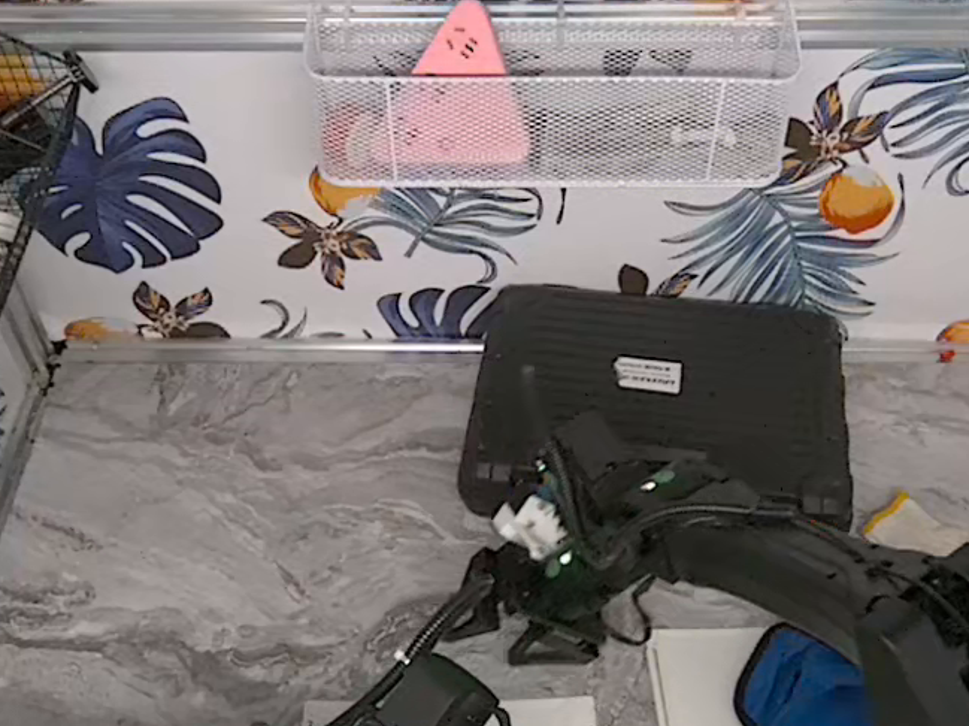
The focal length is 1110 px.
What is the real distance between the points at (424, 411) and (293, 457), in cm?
14.7
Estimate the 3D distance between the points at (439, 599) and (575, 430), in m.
0.29
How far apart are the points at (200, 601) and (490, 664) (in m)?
0.28
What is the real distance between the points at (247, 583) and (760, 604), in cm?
55.4
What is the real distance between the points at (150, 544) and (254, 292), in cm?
31.5
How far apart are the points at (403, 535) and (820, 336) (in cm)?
47.9
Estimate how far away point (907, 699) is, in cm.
56.7
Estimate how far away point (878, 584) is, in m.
0.61
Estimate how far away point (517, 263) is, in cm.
119.8
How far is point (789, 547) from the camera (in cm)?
65.8
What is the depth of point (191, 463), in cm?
114.4
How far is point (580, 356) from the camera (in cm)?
113.4
